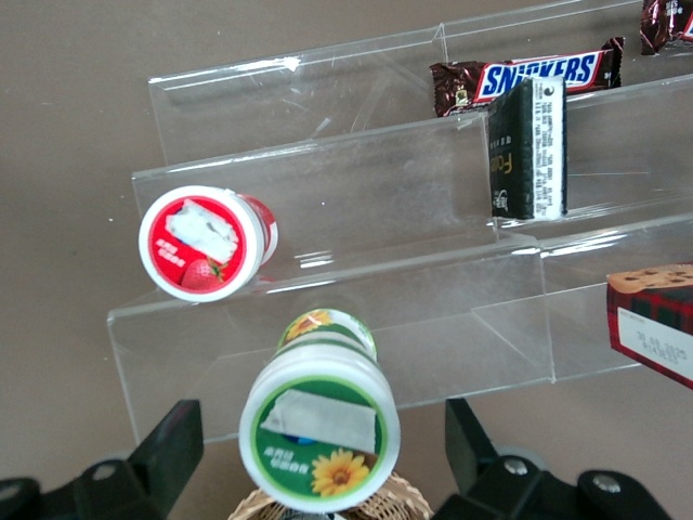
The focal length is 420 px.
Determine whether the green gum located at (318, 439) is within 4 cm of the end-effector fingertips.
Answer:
yes
